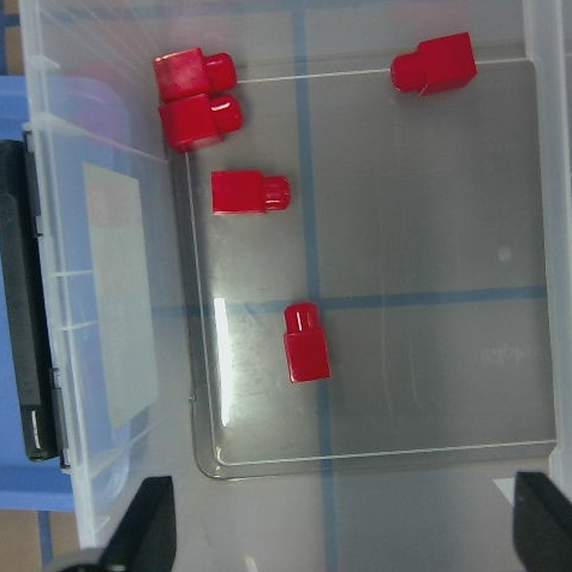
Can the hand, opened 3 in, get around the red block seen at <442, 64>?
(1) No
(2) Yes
2
